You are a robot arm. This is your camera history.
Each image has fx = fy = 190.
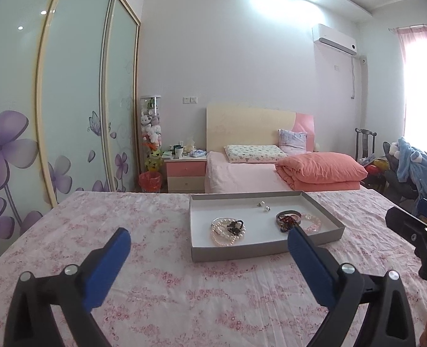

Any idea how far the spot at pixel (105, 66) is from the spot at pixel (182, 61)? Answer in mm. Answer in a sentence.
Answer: As the crow flies, the spot at pixel (105, 66) to the spot at pixel (182, 61) is 1083 millimetres.
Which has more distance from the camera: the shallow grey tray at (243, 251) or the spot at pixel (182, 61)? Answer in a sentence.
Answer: Between the shallow grey tray at (243, 251) and the spot at pixel (182, 61), the one that lies farther from the camera is the spot at pixel (182, 61).
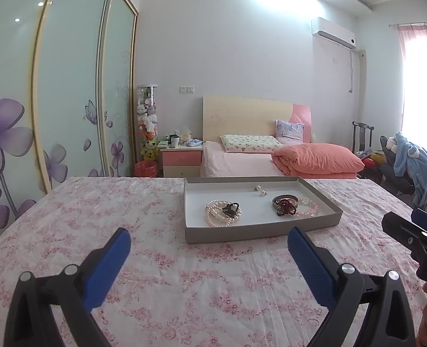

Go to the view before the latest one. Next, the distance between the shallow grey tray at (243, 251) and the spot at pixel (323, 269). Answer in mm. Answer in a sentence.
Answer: Measured in 3D, the distance from the shallow grey tray at (243, 251) to the spot at pixel (323, 269) is 251 millimetres.
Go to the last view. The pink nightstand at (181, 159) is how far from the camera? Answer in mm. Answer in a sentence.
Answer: Seen from the camera, the pink nightstand at (181, 159) lies at a depth of 2069 millimetres.
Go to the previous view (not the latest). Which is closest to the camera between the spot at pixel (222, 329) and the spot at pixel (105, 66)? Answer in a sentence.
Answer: The spot at pixel (222, 329) and the spot at pixel (105, 66) differ in depth, and the closer of them is the spot at pixel (222, 329).
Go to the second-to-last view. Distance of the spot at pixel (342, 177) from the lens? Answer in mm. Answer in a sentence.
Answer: The spot at pixel (342, 177) lies at roughly 1213 millimetres from the camera.
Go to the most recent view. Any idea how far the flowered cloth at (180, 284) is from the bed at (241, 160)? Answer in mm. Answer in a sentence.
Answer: From the flowered cloth at (180, 284) to the bed at (241, 160) it is 1534 millimetres.
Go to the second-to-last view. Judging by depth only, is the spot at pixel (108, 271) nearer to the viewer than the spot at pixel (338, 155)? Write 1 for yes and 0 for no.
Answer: 1
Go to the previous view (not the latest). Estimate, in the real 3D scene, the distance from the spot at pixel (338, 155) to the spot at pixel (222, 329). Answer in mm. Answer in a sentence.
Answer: The spot at pixel (222, 329) lies at a distance from the spot at pixel (338, 155) of about 1608 millimetres.
